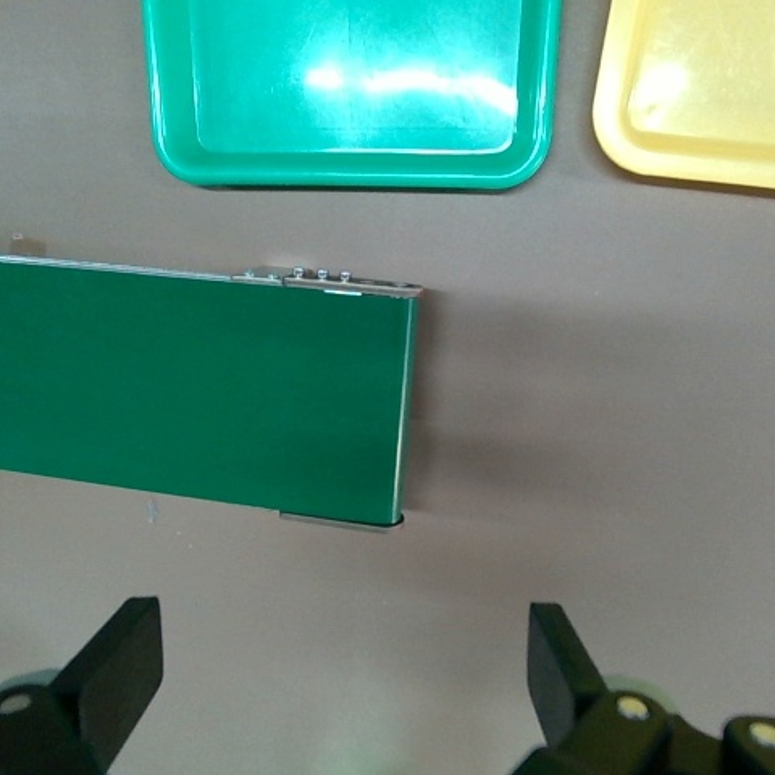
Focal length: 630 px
1. lateral offset of the green tray @ column 278, row 92 from the gripper fingers?
left 6.1 cm
2. quick one: wrist camera frame, up or down for the fingers to point at the green tray @ column 278, row 92
up
3. Camera-to-green tray @ column 278, row 92 range?
around 40.7 cm
